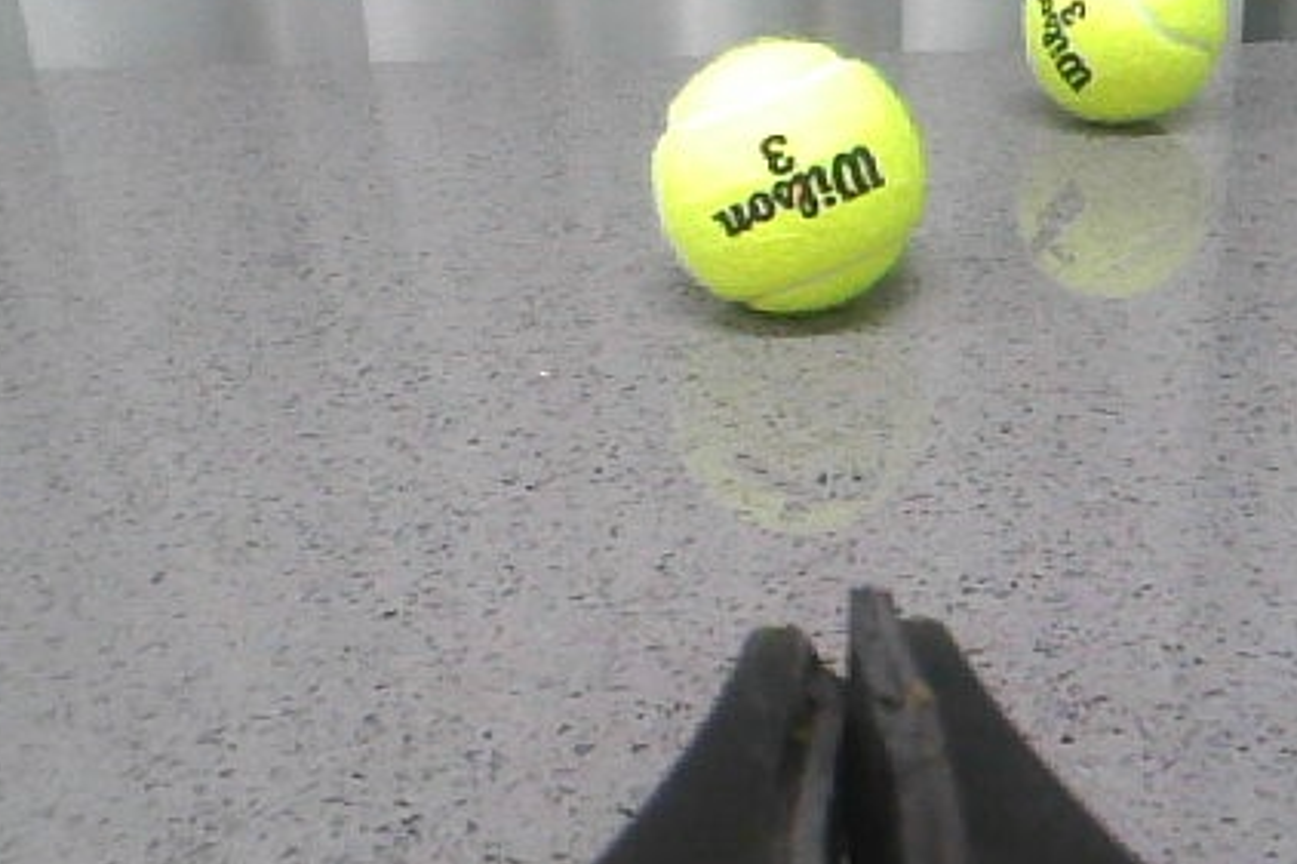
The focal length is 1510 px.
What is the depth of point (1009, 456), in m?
0.31
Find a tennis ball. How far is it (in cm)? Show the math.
Pixel: (791, 149)
Opposite edges: (788, 41), (788, 312)
Size in the image = 312 - 41 = 271 px
True size ≈ 6.3 cm
Distance from the camera = focal length × true size / size in the image = 1510 × 6.3 / 271 = 35.1 cm
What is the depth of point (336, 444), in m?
0.32
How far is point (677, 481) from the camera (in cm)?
30.4
